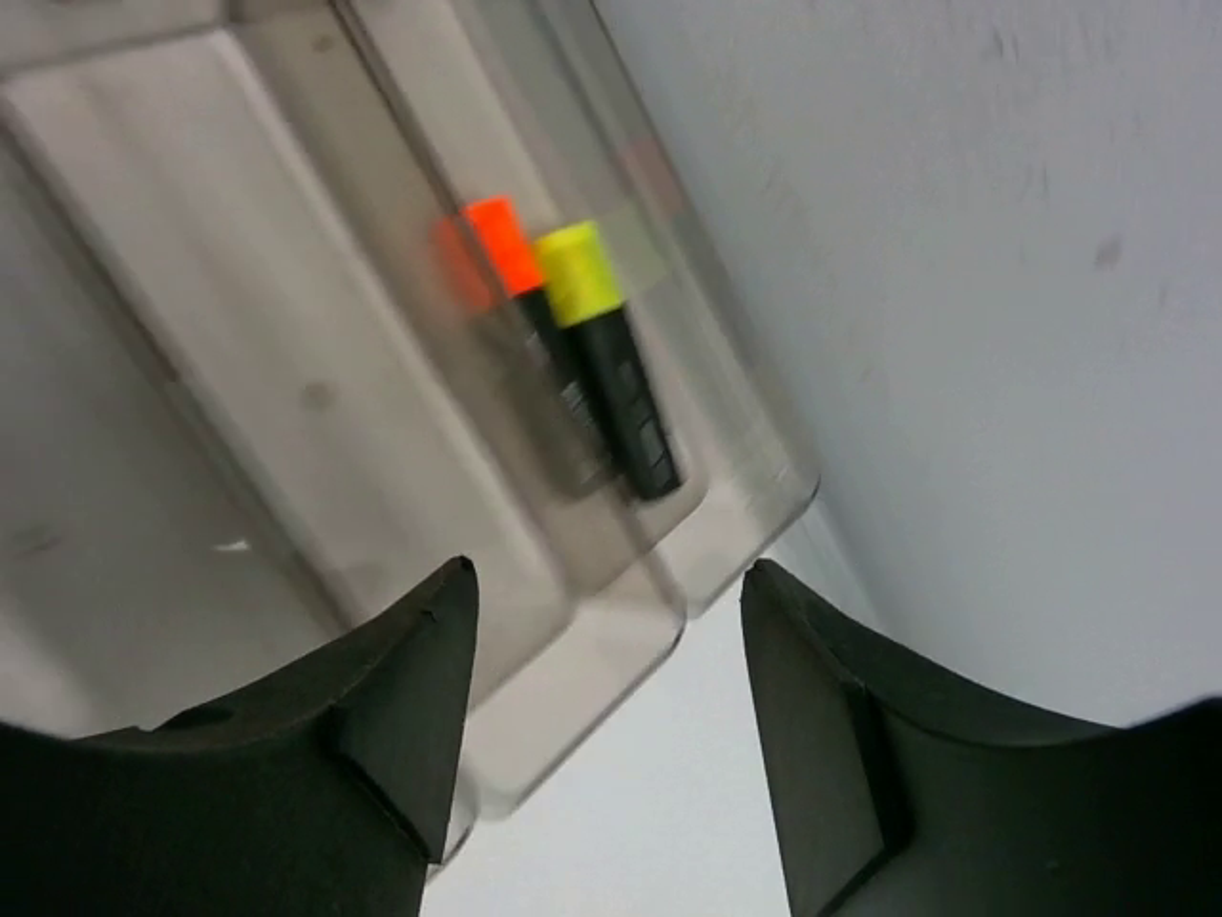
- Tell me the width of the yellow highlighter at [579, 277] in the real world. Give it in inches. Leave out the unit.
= 0.9
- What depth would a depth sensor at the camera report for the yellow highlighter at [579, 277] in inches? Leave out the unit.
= 10.3
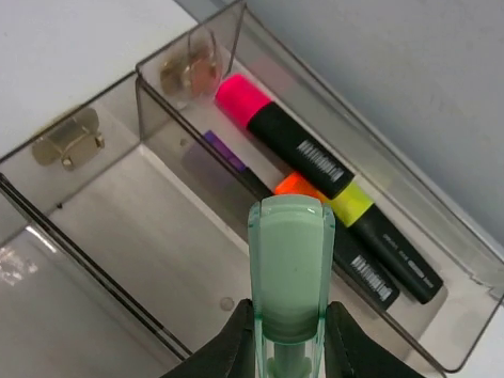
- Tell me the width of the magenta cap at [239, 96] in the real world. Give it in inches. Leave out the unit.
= 1.2
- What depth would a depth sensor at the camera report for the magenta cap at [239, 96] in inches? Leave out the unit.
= 10.5
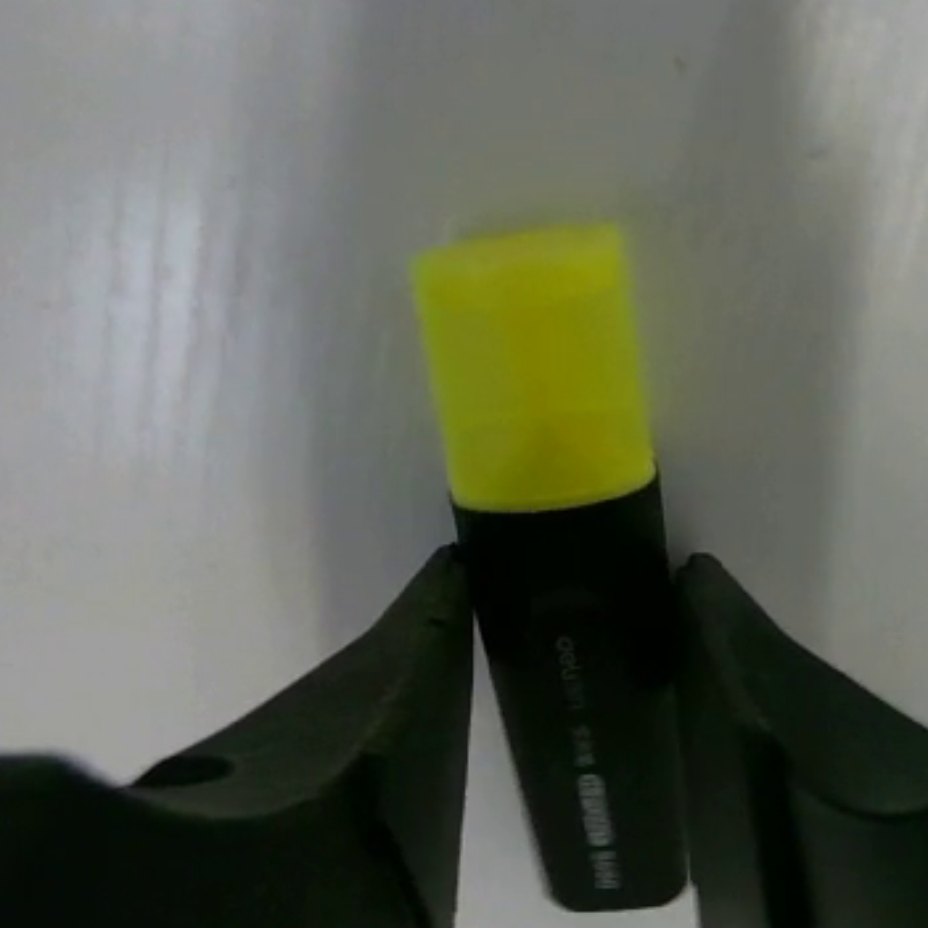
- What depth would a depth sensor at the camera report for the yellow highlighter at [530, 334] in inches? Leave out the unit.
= 4.7
